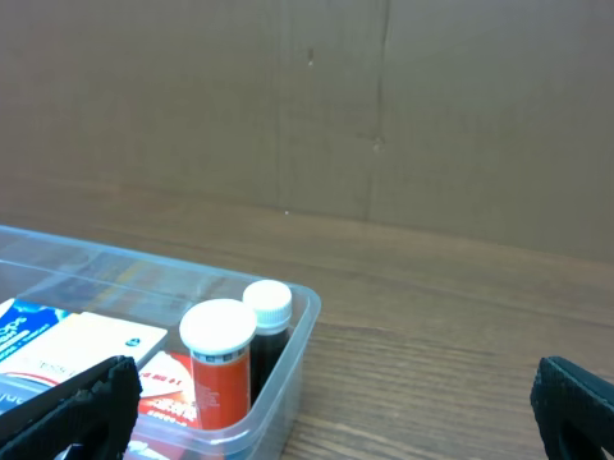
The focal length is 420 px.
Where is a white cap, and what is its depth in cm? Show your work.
Position in the image: (266, 294)
Endpoints: (267, 280), (267, 334)
Size in the image = 334 − 280 = 54 px
Physical size ≈ 3.3 cm
Distance = focal length × physical size ÷ size in the image = 420 × 3.3 ÷ 54 = 25.7 cm
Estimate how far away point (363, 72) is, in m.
0.560
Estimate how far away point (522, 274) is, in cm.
52.4
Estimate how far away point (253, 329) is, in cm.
19.0
